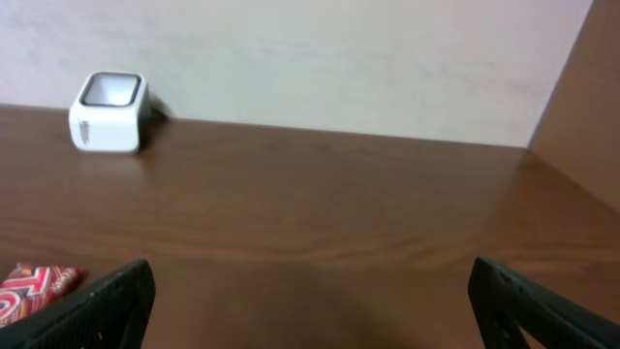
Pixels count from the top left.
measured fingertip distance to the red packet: 27.3 cm
